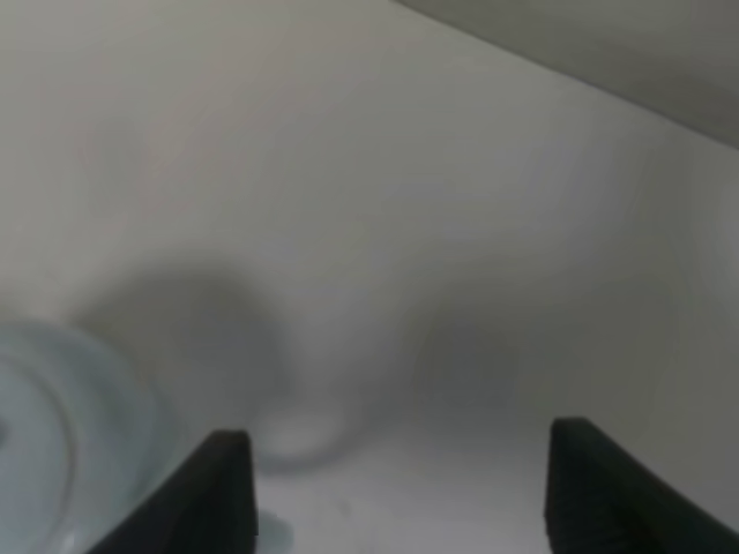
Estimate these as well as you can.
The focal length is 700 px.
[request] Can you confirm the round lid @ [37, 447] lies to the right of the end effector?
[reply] no
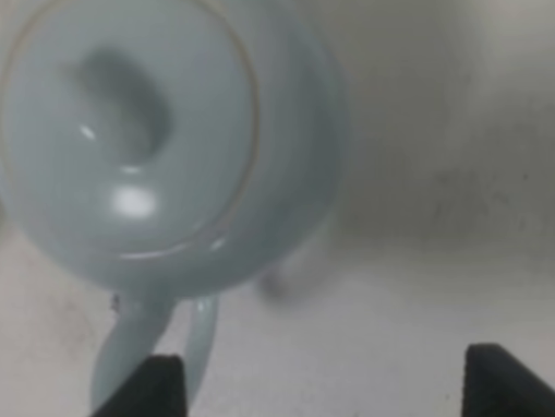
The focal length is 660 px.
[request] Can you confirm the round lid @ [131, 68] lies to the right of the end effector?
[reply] no
